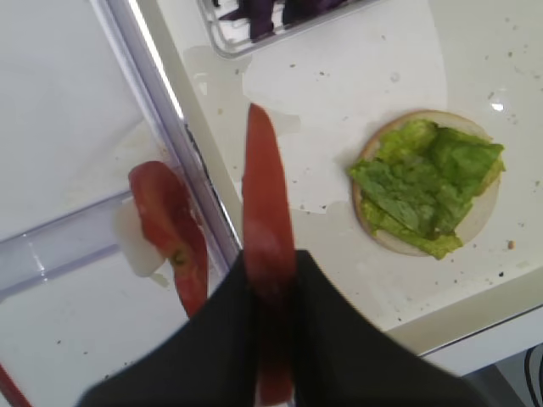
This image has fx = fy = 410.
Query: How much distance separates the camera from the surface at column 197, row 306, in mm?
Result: I'd estimate 223 mm.
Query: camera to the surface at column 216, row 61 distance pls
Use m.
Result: Approximately 0.240 m.
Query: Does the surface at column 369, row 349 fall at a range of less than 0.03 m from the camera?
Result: no
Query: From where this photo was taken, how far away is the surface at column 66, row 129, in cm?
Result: It's 24.2 cm away.
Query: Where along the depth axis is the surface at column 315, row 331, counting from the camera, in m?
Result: Looks like 0.075 m.
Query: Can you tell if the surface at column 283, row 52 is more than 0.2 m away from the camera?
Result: yes
